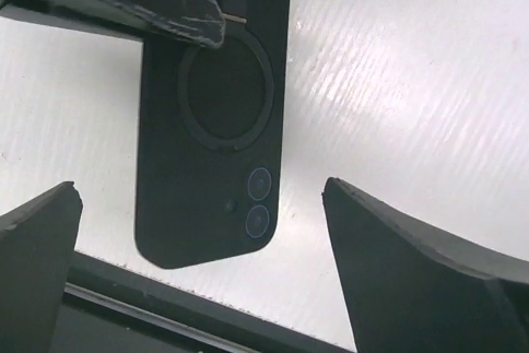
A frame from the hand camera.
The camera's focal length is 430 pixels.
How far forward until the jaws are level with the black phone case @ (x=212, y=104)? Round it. 0.05 m
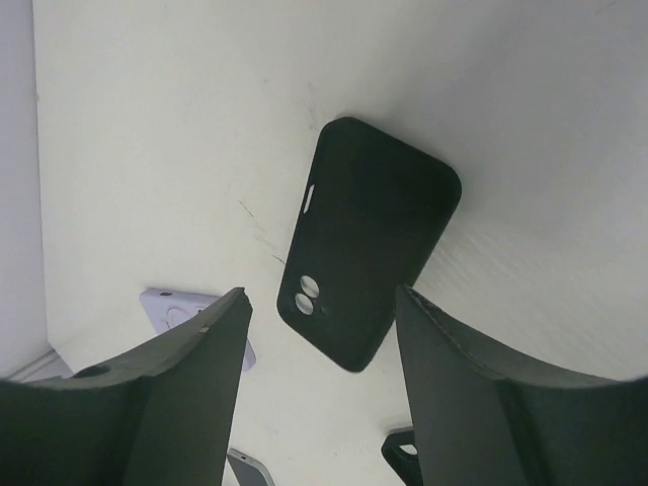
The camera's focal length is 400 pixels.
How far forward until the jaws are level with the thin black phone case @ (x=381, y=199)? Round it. 0.06 m
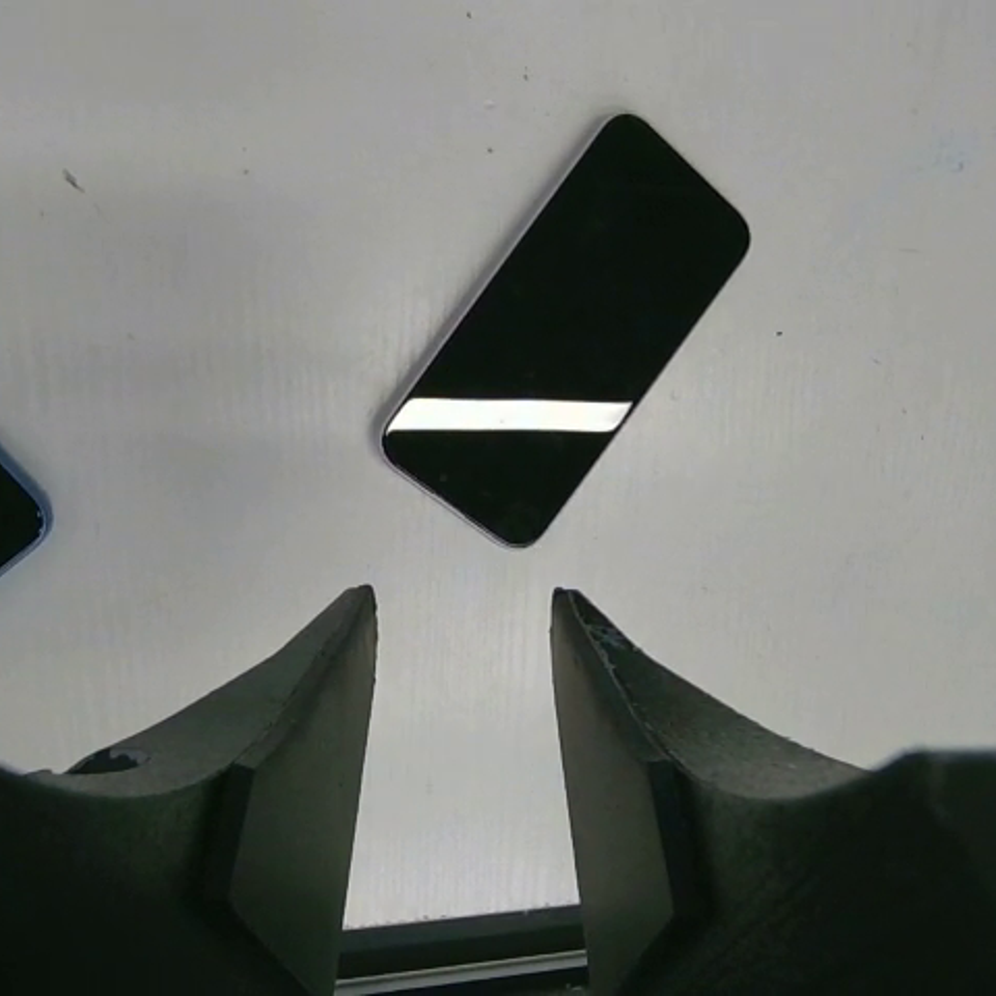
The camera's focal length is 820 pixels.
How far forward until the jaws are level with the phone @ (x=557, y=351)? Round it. 0.14 m
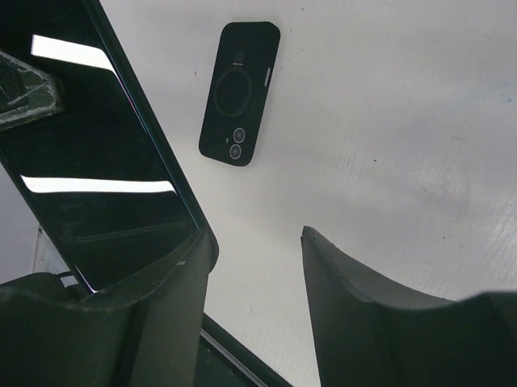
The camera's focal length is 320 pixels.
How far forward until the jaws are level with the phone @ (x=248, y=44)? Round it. 0.25 m
